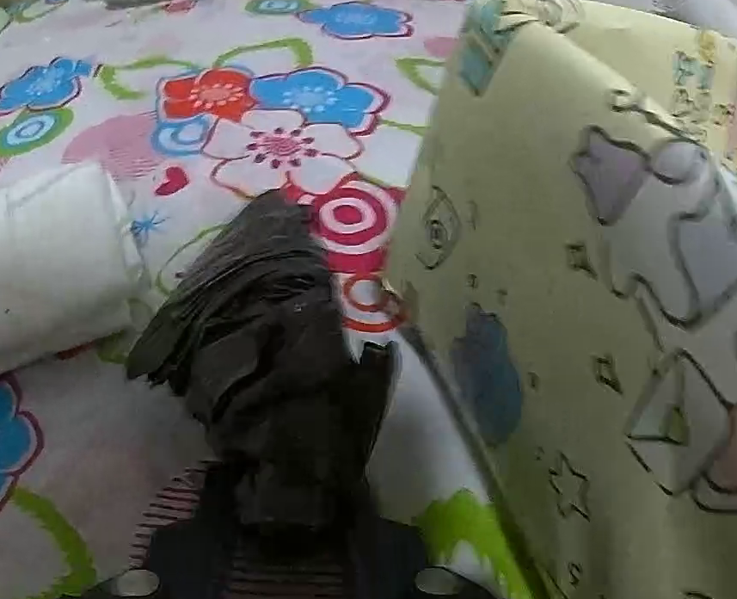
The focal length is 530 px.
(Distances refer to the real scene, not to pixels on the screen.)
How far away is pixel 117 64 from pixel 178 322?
259 millimetres

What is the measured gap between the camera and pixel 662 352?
0.215 ft

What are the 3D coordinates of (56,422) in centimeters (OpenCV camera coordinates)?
(-8.7, 3.4, 12.7)

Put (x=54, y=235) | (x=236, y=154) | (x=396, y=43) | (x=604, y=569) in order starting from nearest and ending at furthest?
1. (x=604, y=569)
2. (x=54, y=235)
3. (x=236, y=154)
4. (x=396, y=43)

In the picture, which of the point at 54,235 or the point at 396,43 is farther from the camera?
the point at 396,43

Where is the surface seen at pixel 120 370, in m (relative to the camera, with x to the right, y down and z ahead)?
(-0.072, 0.020, 0.141)

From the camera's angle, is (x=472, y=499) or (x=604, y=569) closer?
(x=604, y=569)

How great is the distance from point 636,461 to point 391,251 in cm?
9.1

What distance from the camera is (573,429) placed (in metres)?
0.087

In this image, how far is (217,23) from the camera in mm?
335

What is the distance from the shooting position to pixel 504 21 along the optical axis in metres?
0.083

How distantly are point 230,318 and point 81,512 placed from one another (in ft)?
0.219

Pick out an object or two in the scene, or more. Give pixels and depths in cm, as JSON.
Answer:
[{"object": "pale yellow cartoon-print bag", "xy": [718, 318], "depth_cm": 5.6}]

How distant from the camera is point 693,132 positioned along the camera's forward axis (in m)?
0.152

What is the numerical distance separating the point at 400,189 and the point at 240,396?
13.6 centimetres

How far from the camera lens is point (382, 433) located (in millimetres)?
138

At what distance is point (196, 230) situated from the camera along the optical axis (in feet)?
0.602

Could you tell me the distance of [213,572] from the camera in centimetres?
7.6
